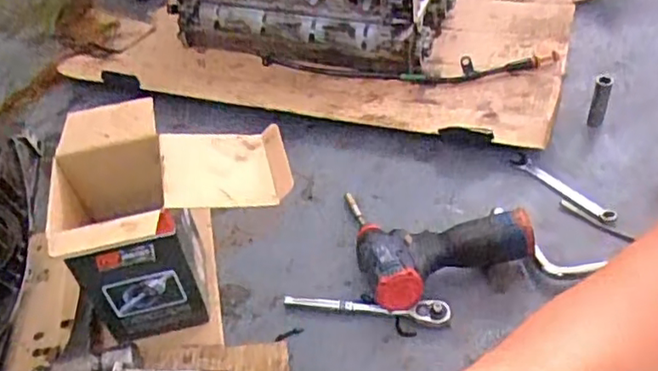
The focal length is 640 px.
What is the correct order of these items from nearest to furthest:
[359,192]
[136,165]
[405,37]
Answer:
[136,165] → [359,192] → [405,37]

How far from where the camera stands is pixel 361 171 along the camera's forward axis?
0.932 meters

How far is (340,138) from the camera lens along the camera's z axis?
960 millimetres

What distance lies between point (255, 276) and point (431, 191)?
10.65 inches

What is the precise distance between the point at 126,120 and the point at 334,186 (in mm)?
322

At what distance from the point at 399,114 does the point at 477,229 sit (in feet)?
0.940

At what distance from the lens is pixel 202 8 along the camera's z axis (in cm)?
115.0

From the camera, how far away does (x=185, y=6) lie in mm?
1170

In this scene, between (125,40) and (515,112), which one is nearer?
(515,112)

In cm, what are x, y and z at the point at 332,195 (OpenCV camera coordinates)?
(0.5, 1.4, 90.1)

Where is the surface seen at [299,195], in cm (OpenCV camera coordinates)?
(-4.2, 1.4, 91.4)

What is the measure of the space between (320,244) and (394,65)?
1.201ft

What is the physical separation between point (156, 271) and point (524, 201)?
484 mm

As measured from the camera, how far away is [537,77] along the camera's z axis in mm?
1020

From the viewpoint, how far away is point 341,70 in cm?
107.4

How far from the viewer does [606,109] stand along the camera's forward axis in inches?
36.46

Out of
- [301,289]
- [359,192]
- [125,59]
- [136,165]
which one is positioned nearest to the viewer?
[136,165]

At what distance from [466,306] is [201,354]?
1.040ft

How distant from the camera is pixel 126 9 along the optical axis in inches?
57.77

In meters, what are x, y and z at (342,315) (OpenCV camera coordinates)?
(0.016, 0.154, 0.757)

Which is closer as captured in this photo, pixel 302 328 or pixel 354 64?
pixel 302 328

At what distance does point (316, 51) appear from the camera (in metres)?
1.096

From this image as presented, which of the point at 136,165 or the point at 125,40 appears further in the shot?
the point at 125,40
